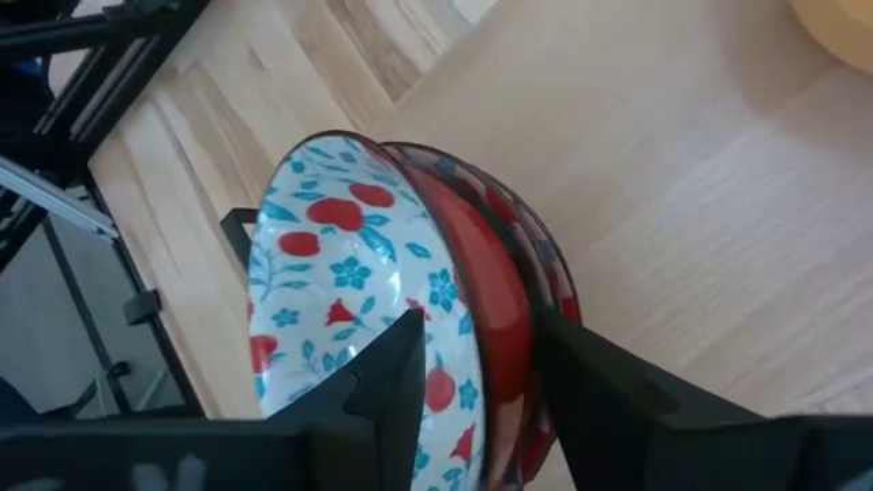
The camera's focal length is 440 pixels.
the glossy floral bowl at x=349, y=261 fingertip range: 6.3 centimeters
